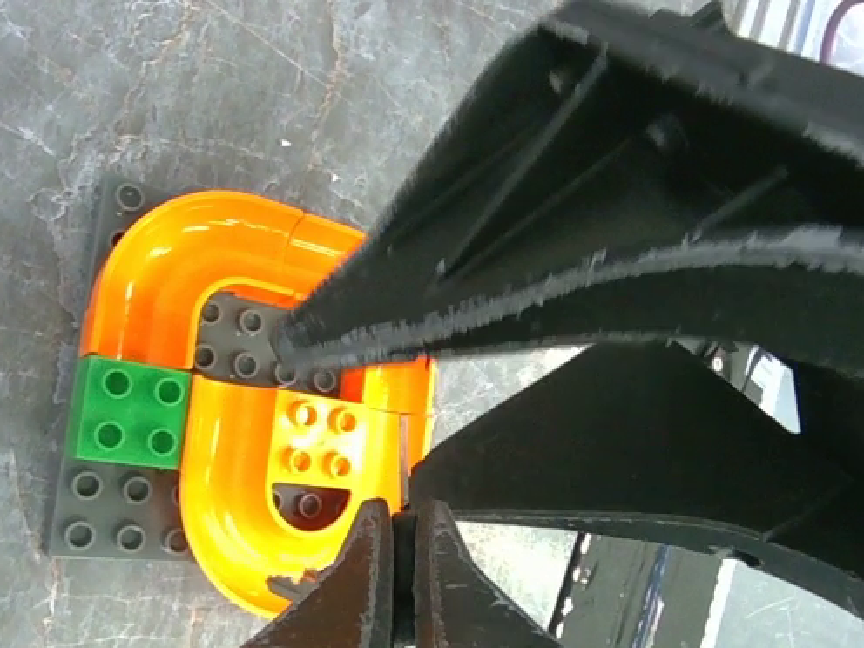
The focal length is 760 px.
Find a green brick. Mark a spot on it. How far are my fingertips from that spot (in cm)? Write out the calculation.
Where the fingertips would meet: at (406, 515), depth ≈ 14.9 cm
Green brick: at (129, 396), depth ≈ 23.0 cm
Forward = object depth − fingertip depth = 23.0 − 14.9 = 8.1 cm
Right of the fingertips ≈ -8.6 cm
Down from the fingertips ≈ -2.6 cm
Total distance = √(forward² + right² + down²) = √(8.1² + (-8.6)² + (-2.6)²) = 12.1 cm
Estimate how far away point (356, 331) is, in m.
0.136
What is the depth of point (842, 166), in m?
0.089
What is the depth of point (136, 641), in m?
0.259
